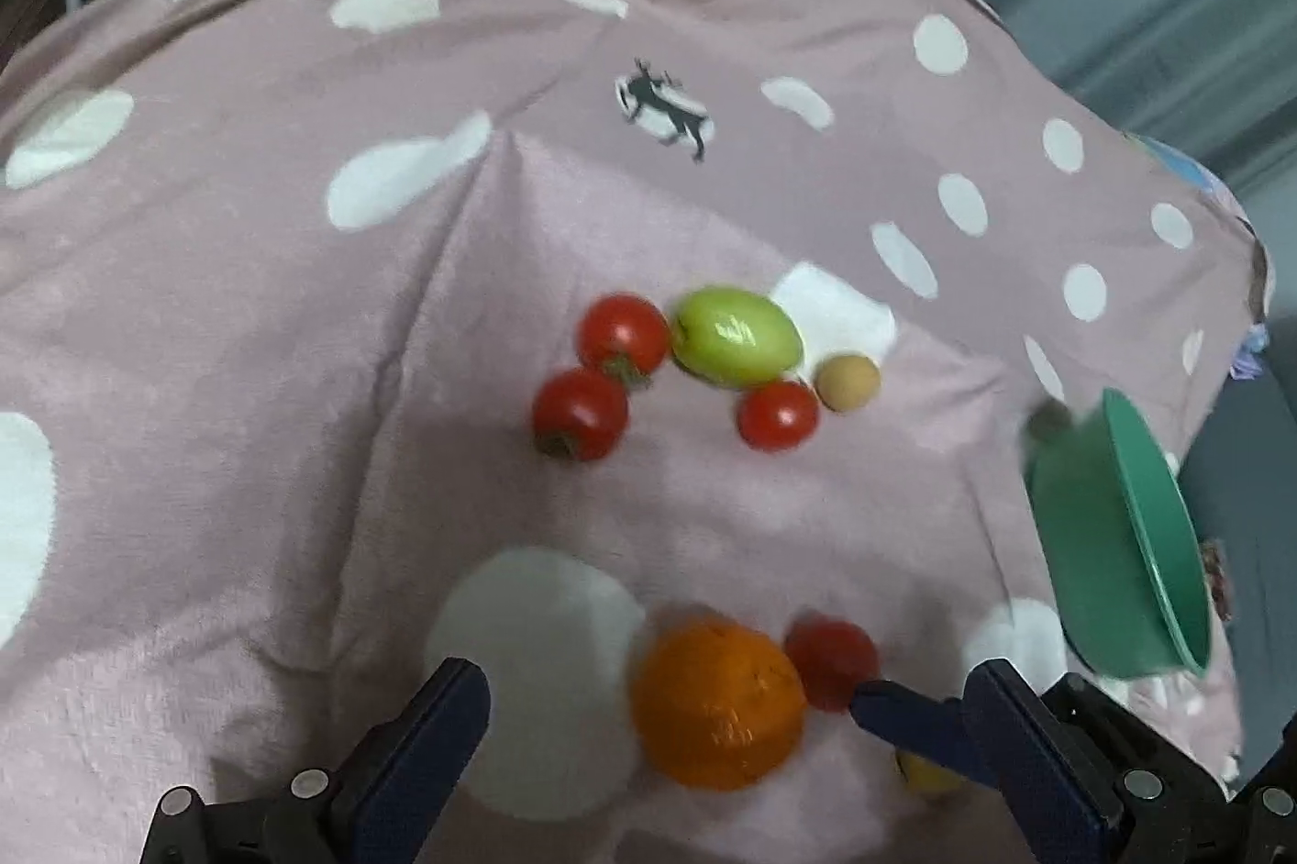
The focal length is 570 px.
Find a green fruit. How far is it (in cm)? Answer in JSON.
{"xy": [736, 337], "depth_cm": 19.4}
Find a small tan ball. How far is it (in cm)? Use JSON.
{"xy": [848, 382], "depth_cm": 23.7}
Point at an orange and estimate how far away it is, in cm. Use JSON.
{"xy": [717, 704], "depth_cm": 12.4}
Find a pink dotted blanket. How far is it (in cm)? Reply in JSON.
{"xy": [273, 424], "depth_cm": 10.0}
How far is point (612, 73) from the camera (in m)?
0.27
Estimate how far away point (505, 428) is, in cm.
15.4
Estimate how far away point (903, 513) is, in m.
0.25
